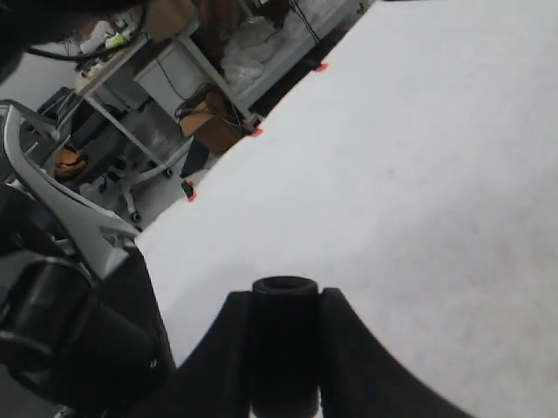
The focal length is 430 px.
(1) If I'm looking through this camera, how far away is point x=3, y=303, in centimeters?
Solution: Approx. 41.3 cm
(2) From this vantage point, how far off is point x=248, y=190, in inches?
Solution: Approx. 25.0 in
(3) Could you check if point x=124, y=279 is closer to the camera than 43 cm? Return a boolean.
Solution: False
